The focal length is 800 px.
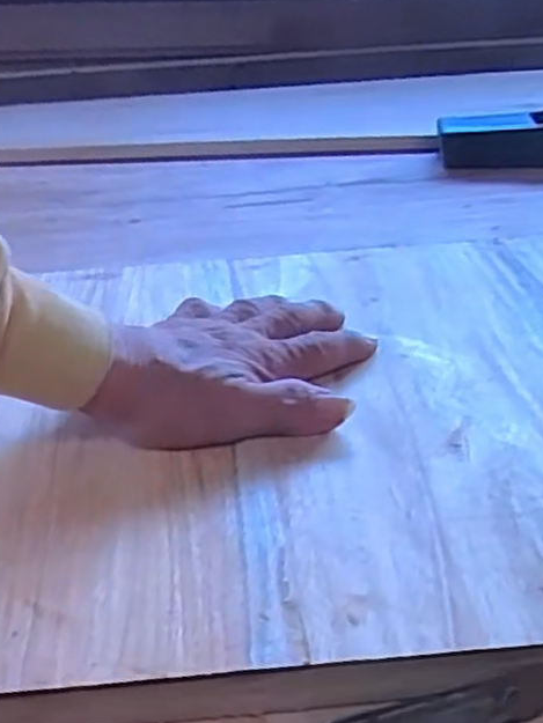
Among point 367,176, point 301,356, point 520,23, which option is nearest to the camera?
point 301,356

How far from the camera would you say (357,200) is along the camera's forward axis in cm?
75.9

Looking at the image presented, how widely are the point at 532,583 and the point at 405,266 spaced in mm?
337

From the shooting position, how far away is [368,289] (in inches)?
22.57

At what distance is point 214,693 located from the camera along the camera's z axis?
0.297 metres

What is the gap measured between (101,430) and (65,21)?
119.8cm

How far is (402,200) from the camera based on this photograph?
2.469ft

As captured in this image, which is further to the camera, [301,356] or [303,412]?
[301,356]

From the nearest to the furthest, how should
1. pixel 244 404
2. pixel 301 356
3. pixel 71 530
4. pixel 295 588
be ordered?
pixel 295 588 < pixel 71 530 < pixel 244 404 < pixel 301 356

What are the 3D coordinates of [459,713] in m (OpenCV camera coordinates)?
(0.073, 0.136, 0.299)

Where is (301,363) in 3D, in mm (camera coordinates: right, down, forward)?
(17, 2, 452)

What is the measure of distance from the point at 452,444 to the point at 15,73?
1189mm

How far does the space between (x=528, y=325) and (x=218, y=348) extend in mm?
213

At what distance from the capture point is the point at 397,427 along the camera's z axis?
0.422 meters

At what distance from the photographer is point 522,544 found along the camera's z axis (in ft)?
1.121

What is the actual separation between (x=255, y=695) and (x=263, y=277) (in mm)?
361

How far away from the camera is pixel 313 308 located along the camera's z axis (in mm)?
498

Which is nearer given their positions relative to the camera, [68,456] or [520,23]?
[68,456]

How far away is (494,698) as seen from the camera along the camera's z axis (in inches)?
11.91

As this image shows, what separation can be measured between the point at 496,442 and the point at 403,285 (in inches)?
7.89

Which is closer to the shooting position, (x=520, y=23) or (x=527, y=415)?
(x=527, y=415)

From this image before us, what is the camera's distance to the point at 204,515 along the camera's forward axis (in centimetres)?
36.4

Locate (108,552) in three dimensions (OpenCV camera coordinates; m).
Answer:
(-0.071, 0.084, 0.339)
